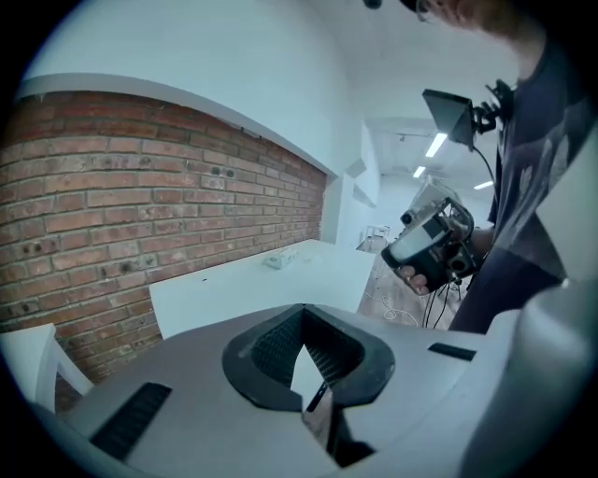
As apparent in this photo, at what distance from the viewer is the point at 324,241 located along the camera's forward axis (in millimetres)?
1502

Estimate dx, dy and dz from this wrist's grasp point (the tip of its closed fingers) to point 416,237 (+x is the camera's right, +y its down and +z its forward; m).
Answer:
(0.106, -0.053, 0.008)

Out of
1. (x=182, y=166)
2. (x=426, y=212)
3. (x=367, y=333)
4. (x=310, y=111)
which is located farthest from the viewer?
(x=310, y=111)

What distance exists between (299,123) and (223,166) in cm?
50.7

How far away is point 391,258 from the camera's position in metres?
0.128

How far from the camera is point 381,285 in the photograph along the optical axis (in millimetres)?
2018

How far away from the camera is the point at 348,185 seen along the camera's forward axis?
1.489m

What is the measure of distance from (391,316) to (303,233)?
1.397m

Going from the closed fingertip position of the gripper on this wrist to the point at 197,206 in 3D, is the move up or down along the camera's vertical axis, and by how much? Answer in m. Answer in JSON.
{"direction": "up", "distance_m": 0.177}

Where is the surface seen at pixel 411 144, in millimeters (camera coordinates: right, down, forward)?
(2660, -2257, 2532)

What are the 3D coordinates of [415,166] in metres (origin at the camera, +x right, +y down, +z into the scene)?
(3.751, -2.336, 3.632)

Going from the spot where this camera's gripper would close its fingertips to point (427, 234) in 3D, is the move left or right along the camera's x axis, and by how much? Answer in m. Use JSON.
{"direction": "right", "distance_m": 0.121}

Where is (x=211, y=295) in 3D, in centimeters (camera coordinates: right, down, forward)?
(-29.1, 18.9, 39.2)

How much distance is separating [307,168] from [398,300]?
199.3 centimetres

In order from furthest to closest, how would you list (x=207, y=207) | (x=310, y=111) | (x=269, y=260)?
1. (x=310, y=111)
2. (x=269, y=260)
3. (x=207, y=207)

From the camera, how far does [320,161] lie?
0.975m

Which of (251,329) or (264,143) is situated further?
(264,143)

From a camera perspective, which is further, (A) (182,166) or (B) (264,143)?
(B) (264,143)

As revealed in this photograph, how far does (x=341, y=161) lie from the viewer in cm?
127.7

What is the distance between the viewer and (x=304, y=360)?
236mm

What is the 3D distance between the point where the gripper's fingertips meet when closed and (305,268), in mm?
582

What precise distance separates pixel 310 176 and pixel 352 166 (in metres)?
0.506

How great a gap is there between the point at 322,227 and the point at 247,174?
39.21 inches

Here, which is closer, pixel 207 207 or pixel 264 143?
pixel 207 207

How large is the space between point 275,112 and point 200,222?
61.5cm

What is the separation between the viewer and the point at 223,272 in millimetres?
548

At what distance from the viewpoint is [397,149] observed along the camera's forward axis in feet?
9.927
